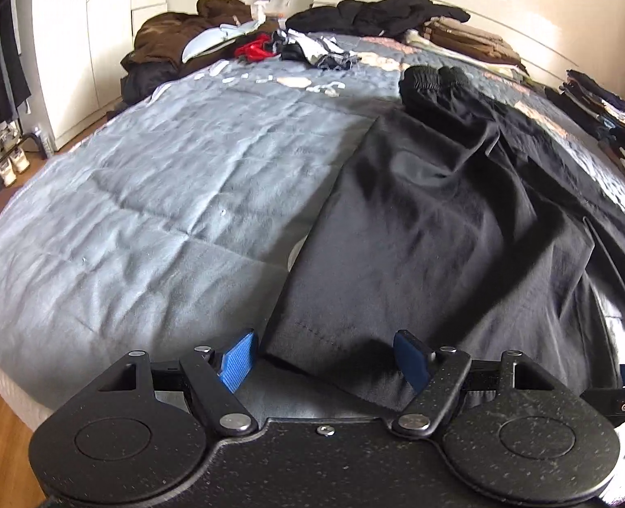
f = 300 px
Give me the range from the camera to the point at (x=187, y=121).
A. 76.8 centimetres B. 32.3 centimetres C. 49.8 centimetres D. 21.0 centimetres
B. 32.3 centimetres
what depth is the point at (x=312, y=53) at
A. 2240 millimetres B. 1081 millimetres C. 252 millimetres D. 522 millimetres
D. 522 millimetres
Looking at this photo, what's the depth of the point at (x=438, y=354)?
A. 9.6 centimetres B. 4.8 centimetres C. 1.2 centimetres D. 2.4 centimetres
A. 9.6 centimetres
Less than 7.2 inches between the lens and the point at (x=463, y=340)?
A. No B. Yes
B. Yes
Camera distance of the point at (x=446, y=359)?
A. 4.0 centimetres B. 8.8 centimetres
B. 8.8 centimetres
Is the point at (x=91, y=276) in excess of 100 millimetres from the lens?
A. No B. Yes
B. Yes
